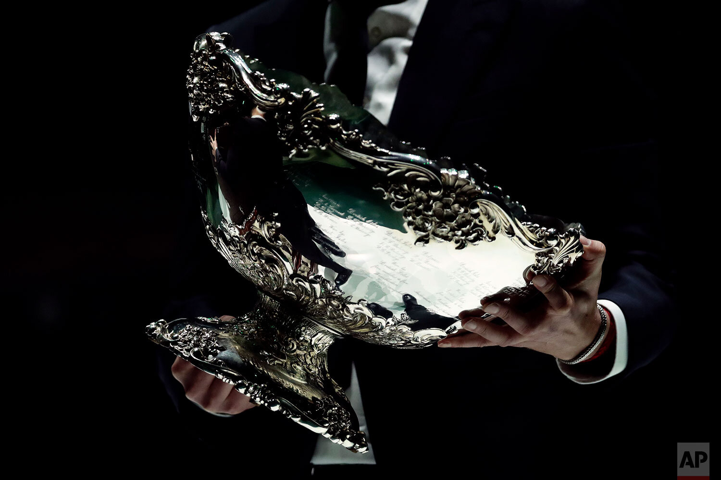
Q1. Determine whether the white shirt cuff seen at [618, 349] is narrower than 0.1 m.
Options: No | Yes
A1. Yes

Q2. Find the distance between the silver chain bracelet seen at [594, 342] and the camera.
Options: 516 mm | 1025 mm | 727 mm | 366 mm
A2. 1025 mm

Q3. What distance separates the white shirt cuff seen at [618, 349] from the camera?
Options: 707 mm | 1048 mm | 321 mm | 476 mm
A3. 1048 mm

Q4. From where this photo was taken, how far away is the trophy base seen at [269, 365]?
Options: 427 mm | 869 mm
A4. 869 mm

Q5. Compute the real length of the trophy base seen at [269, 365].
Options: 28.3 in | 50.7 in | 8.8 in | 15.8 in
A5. 8.8 in

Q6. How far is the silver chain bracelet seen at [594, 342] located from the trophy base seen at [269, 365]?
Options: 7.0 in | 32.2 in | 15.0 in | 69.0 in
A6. 15.0 in

